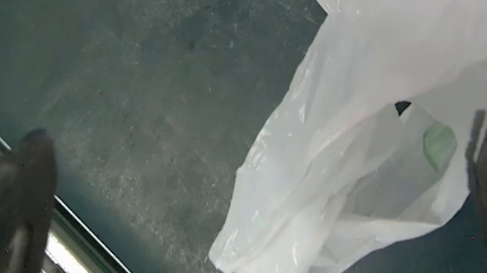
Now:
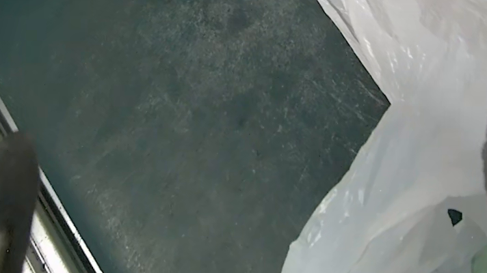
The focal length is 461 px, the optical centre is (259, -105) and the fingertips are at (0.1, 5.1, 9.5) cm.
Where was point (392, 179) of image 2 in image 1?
[331, 94]
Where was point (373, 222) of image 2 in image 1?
[314, 140]
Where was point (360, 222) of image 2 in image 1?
[302, 141]
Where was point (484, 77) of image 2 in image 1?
out of view
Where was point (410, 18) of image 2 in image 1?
out of view
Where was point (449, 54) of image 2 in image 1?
out of view
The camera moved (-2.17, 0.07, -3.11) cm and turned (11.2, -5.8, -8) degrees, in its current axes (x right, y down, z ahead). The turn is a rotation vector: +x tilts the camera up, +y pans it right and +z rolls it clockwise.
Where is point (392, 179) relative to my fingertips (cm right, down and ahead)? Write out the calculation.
Match in image 1: (331, 94)
Lens distortion: small, but non-square pixels can throw off triangulation
Estimated depth ≈ 19.3 cm
Right of the camera ≈ 5.6 cm
Down from the camera ≈ 11.1 cm
Offset = (right, down, depth) - fingertips = (5.6, 11.1, 19.3) - (0.1, 5.1, 9.5) = (5.5, 6.0, 9.8) cm
Between the fingers? no
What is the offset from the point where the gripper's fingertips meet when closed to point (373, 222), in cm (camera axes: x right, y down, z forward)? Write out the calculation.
Match in image 1: (314, 140)
Lens distortion: small
Without the rotation = (314, 140) rotated by (-11.2, 5.8, 8) degrees = (326, 286)
Parallax in y = 286 - 222 = 64 px
Pixels from centre = 286 - (-105) = 391 px
Depth = (focal length × move down - pixels from centre × move ahead) / parallax = (461 × 0.07 - 391 × (-3.11)) / 64 = (32.27 - (-1216.01)) / 64 = 1248.28 / 64 = 19.5 cm
Right of the camera ≈ 4.8 cm
Down from the camera ≈ 13.0 cm
Offset = (right, down, depth) - fingertips = (4.8, 13.0, 19.5) - (0.1, 5.1, 9.5) = (4.7, 7.9, 10.0) cm
Between the fingers? no
